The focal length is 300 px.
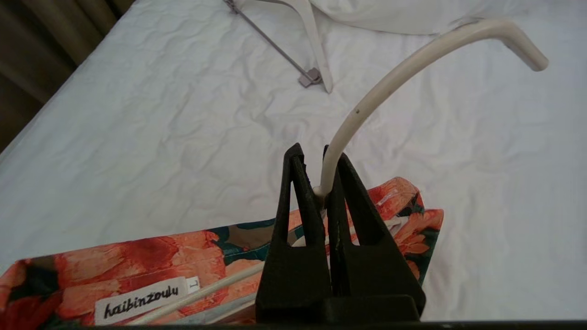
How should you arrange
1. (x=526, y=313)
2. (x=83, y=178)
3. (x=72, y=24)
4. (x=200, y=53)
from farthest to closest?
1. (x=72, y=24)
2. (x=200, y=53)
3. (x=83, y=178)
4. (x=526, y=313)

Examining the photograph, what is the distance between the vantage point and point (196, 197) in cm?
57.9

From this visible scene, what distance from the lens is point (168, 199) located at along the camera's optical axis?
0.58 m

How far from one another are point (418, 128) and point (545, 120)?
0.25 meters

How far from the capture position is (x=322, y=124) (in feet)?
2.07

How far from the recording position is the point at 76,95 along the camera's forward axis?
0.71 metres

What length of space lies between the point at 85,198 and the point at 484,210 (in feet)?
2.48

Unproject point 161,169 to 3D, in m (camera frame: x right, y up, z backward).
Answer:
(-0.279, -0.008, -0.611)

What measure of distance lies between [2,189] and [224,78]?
51.1cm

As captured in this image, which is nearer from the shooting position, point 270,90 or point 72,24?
point 270,90

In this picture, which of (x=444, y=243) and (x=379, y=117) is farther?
(x=379, y=117)

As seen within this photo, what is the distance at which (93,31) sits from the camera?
1.28m

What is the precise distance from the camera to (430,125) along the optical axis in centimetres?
60.0

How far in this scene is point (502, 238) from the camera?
0.50m

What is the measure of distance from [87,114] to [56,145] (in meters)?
0.09

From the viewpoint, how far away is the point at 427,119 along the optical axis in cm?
60.7

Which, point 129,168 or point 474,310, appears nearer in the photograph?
point 474,310

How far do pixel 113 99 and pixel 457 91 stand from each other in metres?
0.78

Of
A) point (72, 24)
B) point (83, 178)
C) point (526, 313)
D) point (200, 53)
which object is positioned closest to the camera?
point (526, 313)

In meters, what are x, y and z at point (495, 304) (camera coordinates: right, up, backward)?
(0.311, -0.216, -0.456)

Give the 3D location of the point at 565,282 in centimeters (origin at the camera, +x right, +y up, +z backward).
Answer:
(43.1, -18.7, -46.8)

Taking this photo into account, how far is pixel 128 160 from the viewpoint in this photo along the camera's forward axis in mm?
623

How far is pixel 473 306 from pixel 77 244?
0.69 meters
